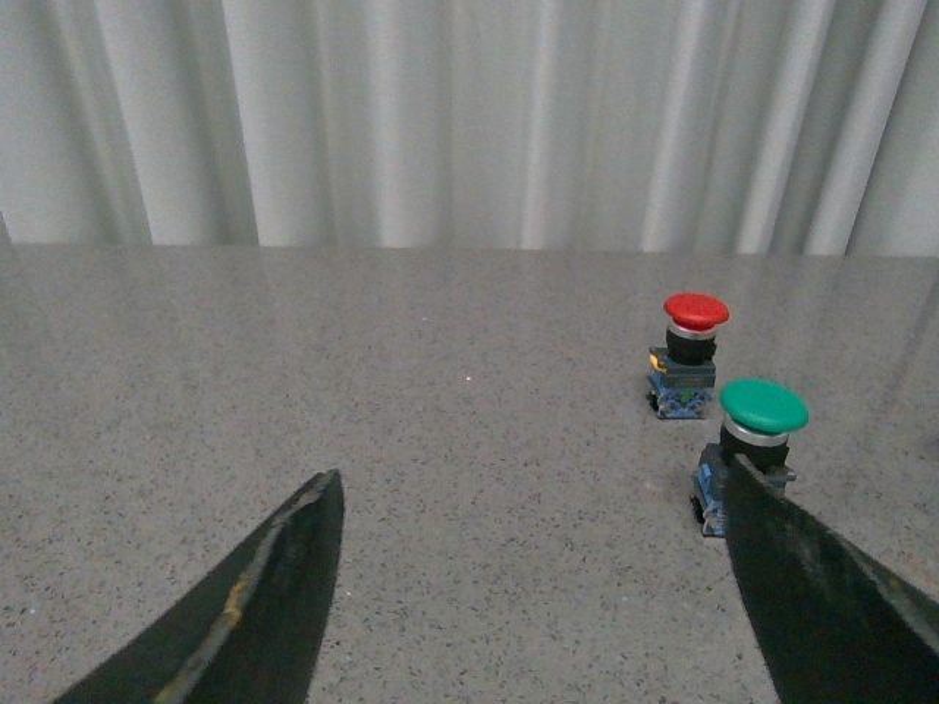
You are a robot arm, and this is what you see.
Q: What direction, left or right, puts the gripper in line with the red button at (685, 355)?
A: right
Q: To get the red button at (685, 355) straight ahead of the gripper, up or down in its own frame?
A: down
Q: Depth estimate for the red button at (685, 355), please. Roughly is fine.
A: 36cm
